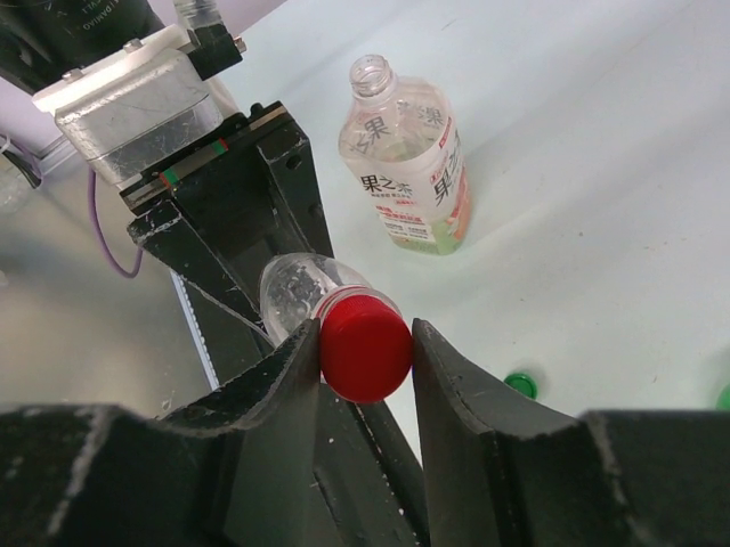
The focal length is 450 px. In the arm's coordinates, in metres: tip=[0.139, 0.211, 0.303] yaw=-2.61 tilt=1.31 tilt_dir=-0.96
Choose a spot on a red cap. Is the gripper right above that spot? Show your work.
Red cap: pixel (365, 345)
Going straight down, the gripper lands at: (366, 326)
Gap right in the picture ~ 0.004 m
Gap up in the picture ~ -0.009 m
Picture right, in the arm's axes = (cos(yaw), sin(yaw)) = (cos(-2.61), sin(-2.61)) = (-0.862, -0.507)
Picture up, in the arm's axes = (-sin(yaw), cos(yaw)) = (0.507, -0.862)
Move = gap right * picture right + gap up * picture up = 0.004 * (-0.862, -0.507) + (-0.009) * (0.507, -0.862) = (-0.008, 0.006) m
Target = tip + move = (0.139, 0.211) + (-0.008, 0.006) = (0.131, 0.217) m
Length of the move = sqrt((-0.008)**2 + 0.006**2) = 0.010 m
Lined up (within 0.02 m)? 0.010 < 0.02, so yes
